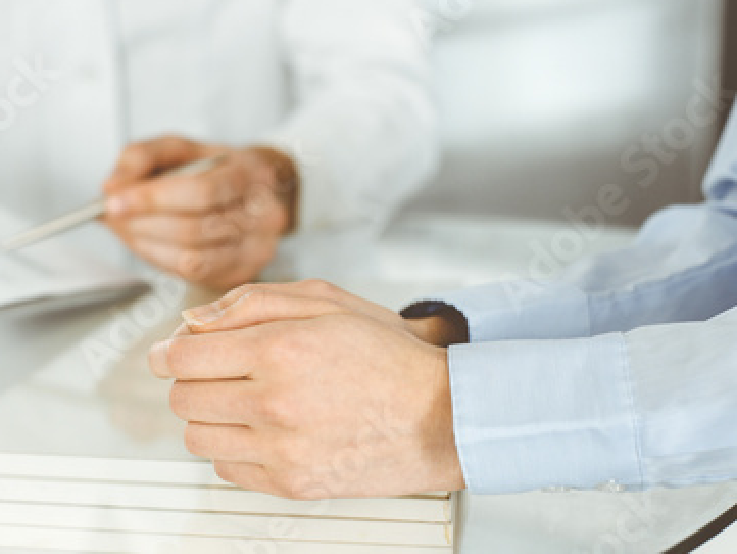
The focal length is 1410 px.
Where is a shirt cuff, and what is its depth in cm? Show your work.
Location: (546, 413)
Edges: (454, 405), (635, 424)
Size in pixels = sqrt((635 - 454)**2 + (424 - 405)**2) = 182 px
Physical size ~ 6.5 cm
Distance from the camera = focal length * physical size / size in pixels = 1410 * 6.5 / 182 = 50.4 cm
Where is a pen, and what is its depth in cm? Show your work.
Location: (94, 209)
Edges: (1, 248), (225, 156)
Size in pixels = sqrt((225 - 1)**2 + (248 - 156)**2) = 242 px
Physical size ~ 12.5 cm
Distance from the camera = focal length * physical size / size in pixels = 1410 * 12.5 / 242 = 72.8 cm
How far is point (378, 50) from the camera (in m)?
0.935
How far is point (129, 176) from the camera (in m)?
0.752
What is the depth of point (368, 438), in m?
0.499
